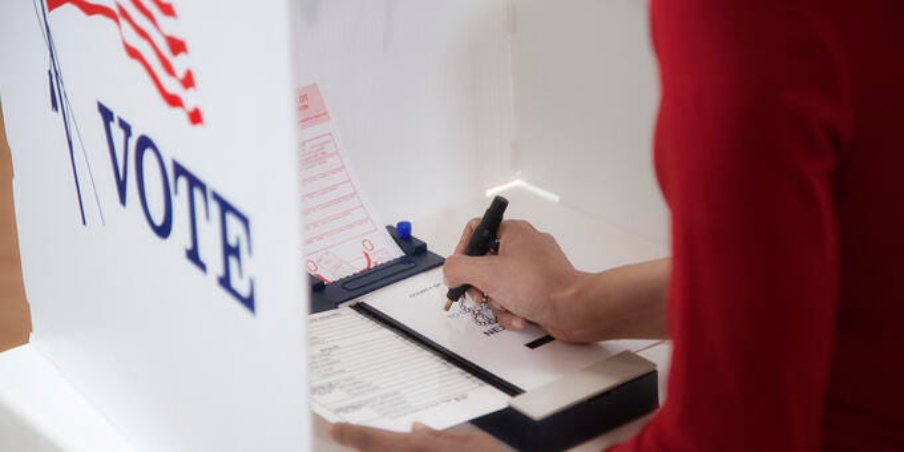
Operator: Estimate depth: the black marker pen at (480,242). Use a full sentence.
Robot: Measured from the camera, the black marker pen at (480,242) is 1.6 m away.
